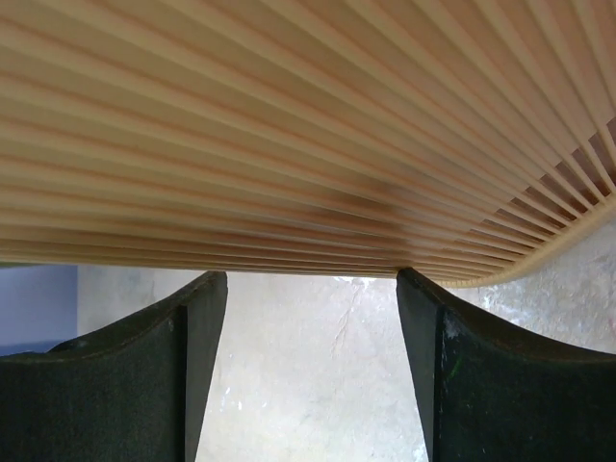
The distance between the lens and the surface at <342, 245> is 0.12 m.
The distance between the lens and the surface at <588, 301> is 0.19 m.
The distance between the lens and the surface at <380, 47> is 0.06 m.
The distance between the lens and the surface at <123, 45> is 0.05 m.
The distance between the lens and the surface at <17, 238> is 0.08 m.
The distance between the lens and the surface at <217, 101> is 0.06 m.
